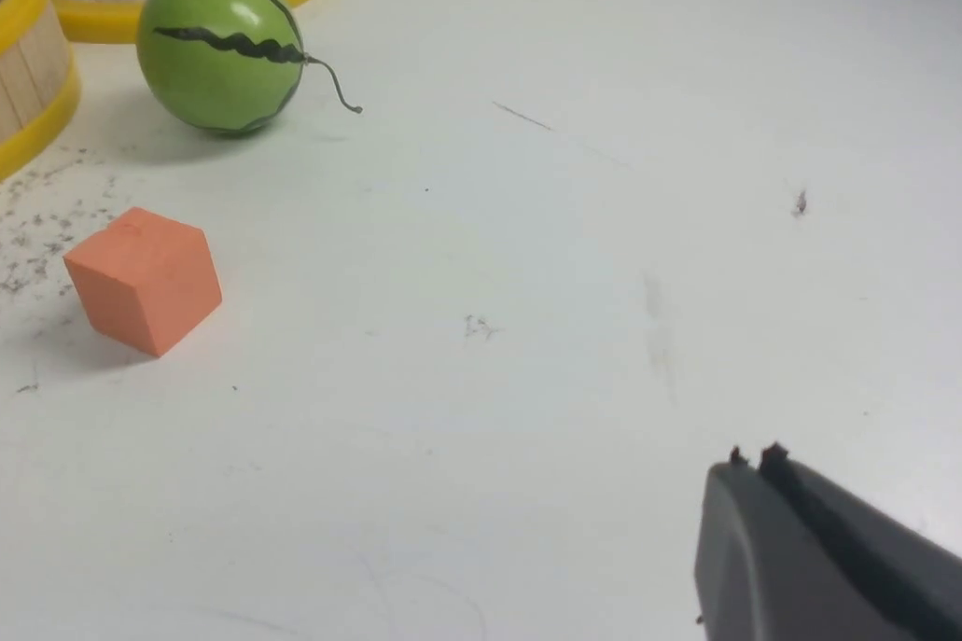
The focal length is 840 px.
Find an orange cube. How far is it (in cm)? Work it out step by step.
Position in the image: (140, 264)
Endpoints: (89, 320), (206, 241)
Span in the image = √((206 − 89)² + (320 − 241)²) = 141 px
True span ≈ 5.4 cm
Distance = focal length × true span / span in the image = 840 × 5.4 / 141 = 32.2 cm
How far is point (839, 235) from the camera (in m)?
0.338
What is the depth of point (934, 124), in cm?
39.1
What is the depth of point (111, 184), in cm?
39.8
